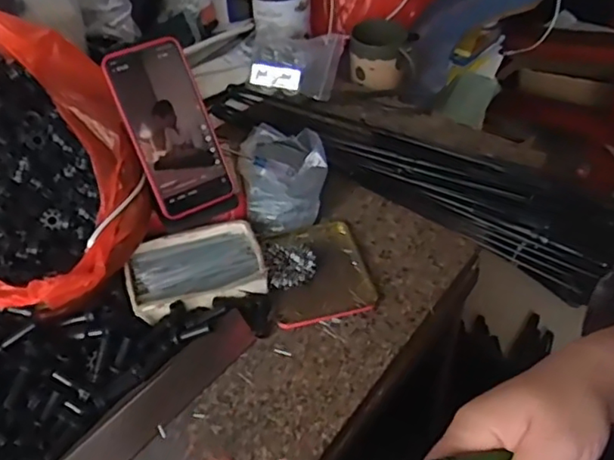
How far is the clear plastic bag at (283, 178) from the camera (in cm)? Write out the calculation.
Edge pixels: (263, 123), (264, 233)
True size parallel to the image plane ≈ 12.2 cm
Size in pixels = sqrt((264 - 263)^2 + (233 - 123)^2) = 110 px
Focal length ≈ 590 px
Distance from the camera = focal length * true size / size in pixels = 590 * 12.2 / 110 = 65.4 cm
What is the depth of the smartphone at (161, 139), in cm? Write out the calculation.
Edge pixels: (137, 44), (203, 209)
True size parallel to the image plane ≈ 17.2 cm
Size in pixels = sqrt((203 - 137)^2 + (209 - 44)^2) = 178 px
Distance from the camera = focal length * true size / size in pixels = 590 * 17.2 / 178 = 57.0 cm
